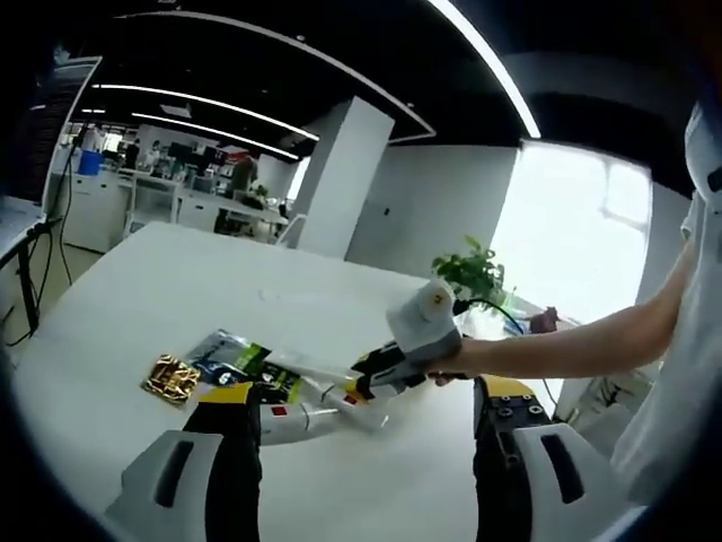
Looking through the camera, the spot at [378, 230] is about 3.69 m away.
The estimated depth of the spot at [293, 358] from the camera is 0.35 m.
Given the spot at [305, 465] and the spot at [357, 167], the farther one from the lens is the spot at [357, 167].
